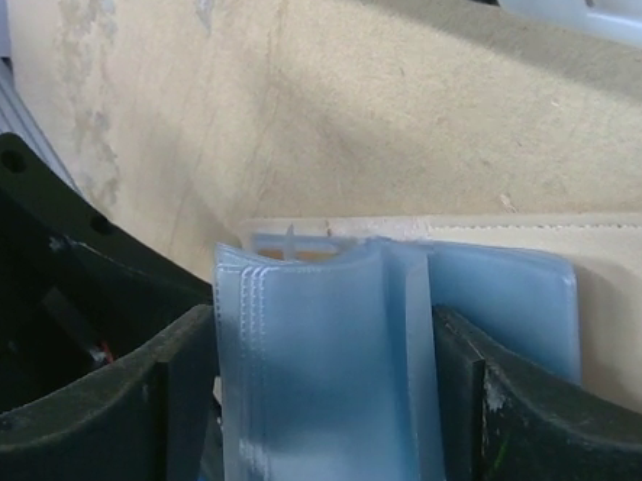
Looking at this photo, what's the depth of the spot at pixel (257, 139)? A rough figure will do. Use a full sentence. The distance from the camera to the spot at pixel (257, 139) is 8 inches.
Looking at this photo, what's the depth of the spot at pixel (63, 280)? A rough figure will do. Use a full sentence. The distance from the camera to the spot at pixel (63, 280) is 7 inches.
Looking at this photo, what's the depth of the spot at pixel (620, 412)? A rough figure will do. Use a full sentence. The distance from the camera to the spot at pixel (620, 412) is 3 inches.
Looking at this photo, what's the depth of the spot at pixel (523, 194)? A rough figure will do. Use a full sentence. The distance from the camera to the spot at pixel (523, 194) is 5 inches.
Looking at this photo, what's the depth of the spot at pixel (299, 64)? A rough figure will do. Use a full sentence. The distance from the camera to the spot at pixel (299, 64) is 7 inches.
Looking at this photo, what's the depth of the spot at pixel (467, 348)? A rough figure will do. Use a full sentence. The distance from the camera to the spot at pixel (467, 348) is 4 inches.
